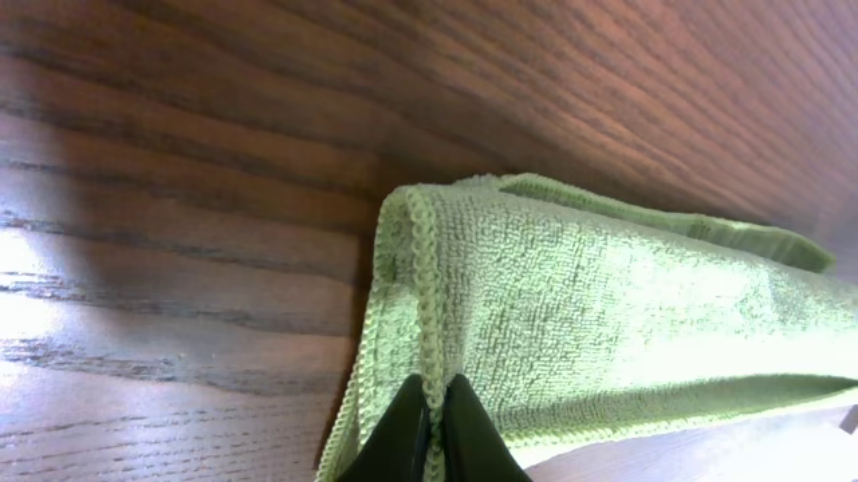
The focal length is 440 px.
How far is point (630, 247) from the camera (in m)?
0.135
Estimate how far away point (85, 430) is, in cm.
9.6
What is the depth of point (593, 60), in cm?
12.9
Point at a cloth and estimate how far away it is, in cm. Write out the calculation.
Pixel: (630, 320)
Edge pixels: (585, 192), (588, 443)
Apparent size = √((588 − 585)² + (443 − 192)²) = 251 px
Real size ≈ 8.3 cm
Distance from the camera = focal length × real size ÷ apparent size = 440 × 8.3 ÷ 251 = 14.5 cm
